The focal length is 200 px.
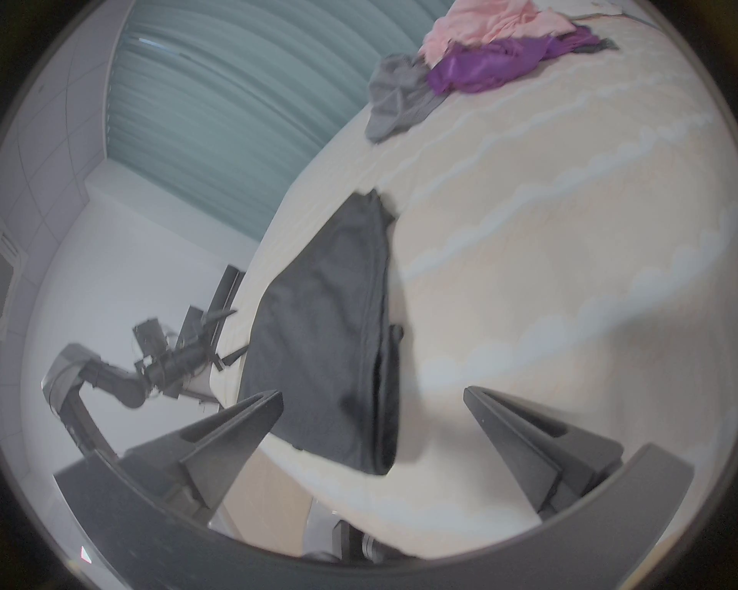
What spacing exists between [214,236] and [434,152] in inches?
107.63

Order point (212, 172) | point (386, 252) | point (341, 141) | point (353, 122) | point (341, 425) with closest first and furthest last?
point (341, 425), point (386, 252), point (341, 141), point (353, 122), point (212, 172)

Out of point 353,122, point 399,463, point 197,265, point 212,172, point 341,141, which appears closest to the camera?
point 399,463

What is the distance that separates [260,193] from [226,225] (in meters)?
0.808

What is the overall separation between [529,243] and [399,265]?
0.303 ft

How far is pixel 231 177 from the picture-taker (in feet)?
5.184

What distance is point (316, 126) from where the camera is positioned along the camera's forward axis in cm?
120.4

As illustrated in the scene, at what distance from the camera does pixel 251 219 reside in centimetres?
211.5

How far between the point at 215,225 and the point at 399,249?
282.7cm

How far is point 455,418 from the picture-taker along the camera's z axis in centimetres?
8.2

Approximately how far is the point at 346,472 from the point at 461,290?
13.9 centimetres

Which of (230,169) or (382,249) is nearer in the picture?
(382,249)

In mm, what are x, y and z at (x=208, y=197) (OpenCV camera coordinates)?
(-1848, -1129, 1766)

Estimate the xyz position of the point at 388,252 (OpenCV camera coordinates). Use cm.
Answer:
(1.6, -3.6, 16.4)

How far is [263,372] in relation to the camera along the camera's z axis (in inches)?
9.45

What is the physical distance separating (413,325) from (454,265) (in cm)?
4.6

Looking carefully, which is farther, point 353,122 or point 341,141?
point 353,122

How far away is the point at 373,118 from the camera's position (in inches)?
11.91

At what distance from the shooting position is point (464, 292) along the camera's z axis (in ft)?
0.350

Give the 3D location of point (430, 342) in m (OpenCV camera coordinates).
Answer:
(0.036, 0.027, 0.110)

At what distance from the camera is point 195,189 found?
164.9 cm

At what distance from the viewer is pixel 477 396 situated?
0.073m

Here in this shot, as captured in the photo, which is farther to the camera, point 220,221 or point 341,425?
point 220,221
